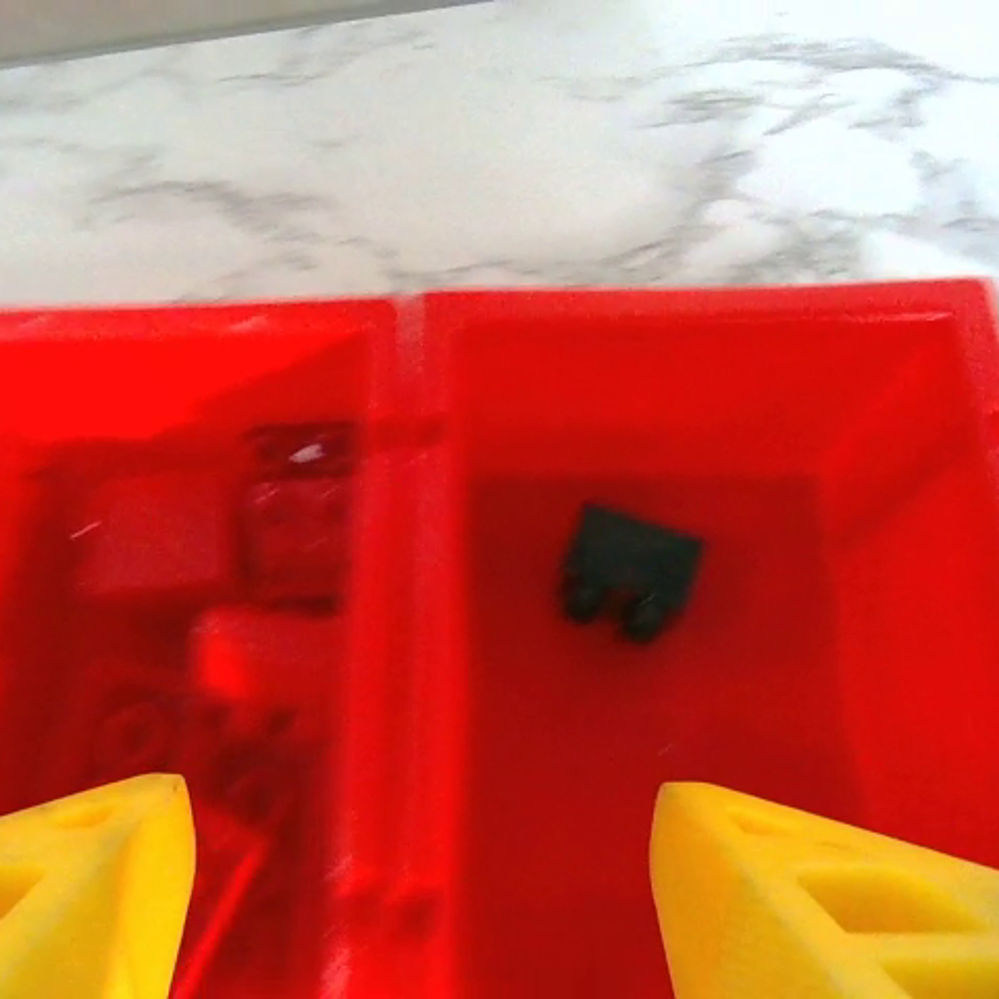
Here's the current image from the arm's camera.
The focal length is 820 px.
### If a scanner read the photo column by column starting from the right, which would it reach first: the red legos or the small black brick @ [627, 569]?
the small black brick

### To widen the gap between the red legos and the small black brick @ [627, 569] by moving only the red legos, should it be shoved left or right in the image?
left

